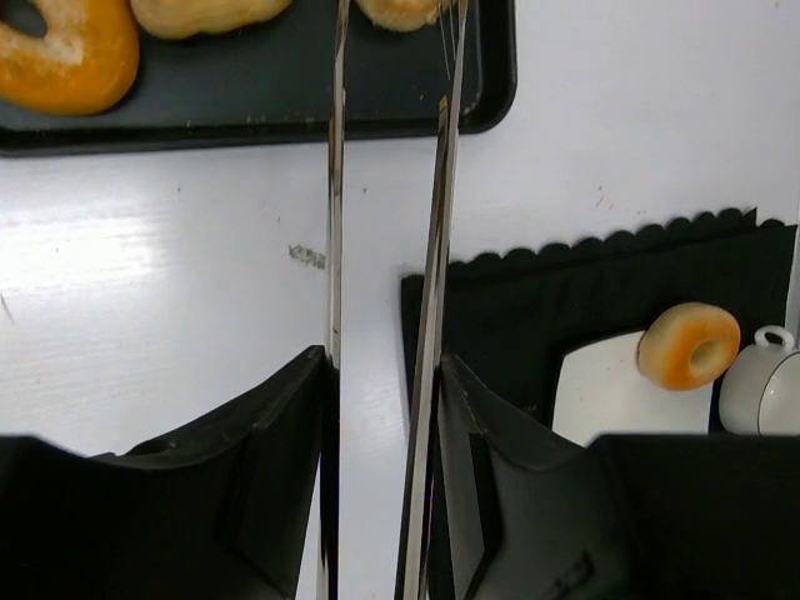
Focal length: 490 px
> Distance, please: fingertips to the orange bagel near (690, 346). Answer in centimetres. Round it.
Approx. 37cm.
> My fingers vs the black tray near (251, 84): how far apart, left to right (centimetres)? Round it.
Left: 9cm.
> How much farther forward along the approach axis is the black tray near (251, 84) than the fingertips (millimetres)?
Approx. 210mm.
